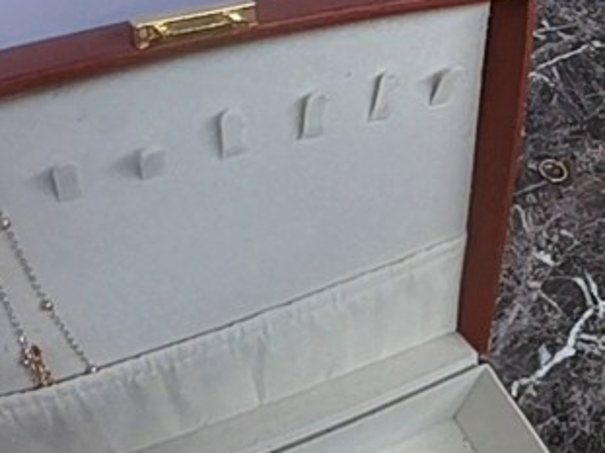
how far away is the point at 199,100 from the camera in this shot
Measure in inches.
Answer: 7.4 inches.
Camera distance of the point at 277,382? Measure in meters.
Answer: 0.265 meters.
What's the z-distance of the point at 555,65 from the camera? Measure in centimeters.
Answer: 56.4 centimeters.
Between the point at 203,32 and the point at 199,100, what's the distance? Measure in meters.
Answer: 0.029 meters.
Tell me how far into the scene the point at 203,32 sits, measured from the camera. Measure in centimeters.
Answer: 16.1 centimeters.
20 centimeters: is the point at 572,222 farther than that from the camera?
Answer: Yes.
